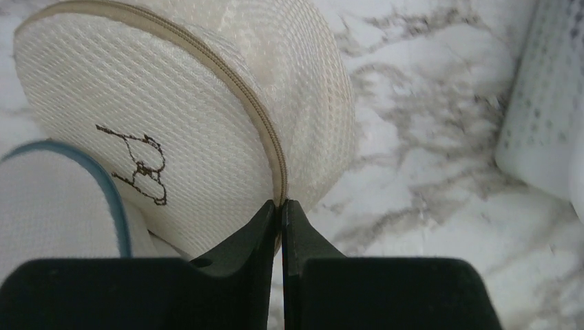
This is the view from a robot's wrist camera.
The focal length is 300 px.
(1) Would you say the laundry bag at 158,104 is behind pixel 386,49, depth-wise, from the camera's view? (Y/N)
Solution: N
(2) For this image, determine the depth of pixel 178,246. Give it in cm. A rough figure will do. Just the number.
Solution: 18
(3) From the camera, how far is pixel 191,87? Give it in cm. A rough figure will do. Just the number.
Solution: 13
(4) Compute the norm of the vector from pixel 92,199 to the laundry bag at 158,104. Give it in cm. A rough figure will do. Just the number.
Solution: 7
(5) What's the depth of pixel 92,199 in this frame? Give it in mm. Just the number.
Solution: 159
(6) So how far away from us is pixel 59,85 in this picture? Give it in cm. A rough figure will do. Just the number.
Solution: 15
